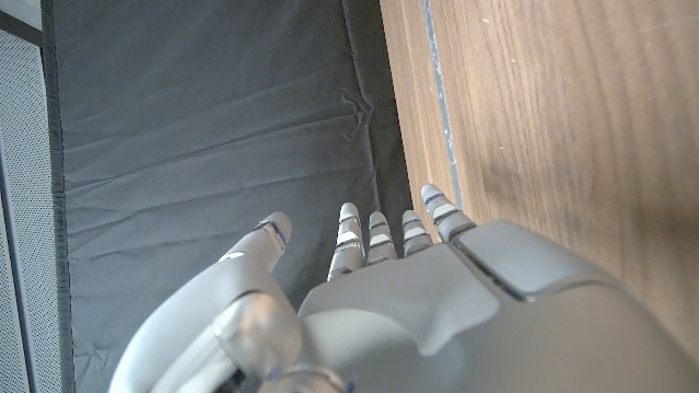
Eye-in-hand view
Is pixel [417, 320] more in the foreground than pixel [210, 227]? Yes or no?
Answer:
yes
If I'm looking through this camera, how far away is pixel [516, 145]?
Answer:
0.16 m
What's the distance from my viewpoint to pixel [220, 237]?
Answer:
0.53 m
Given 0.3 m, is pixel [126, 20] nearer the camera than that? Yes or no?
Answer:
no
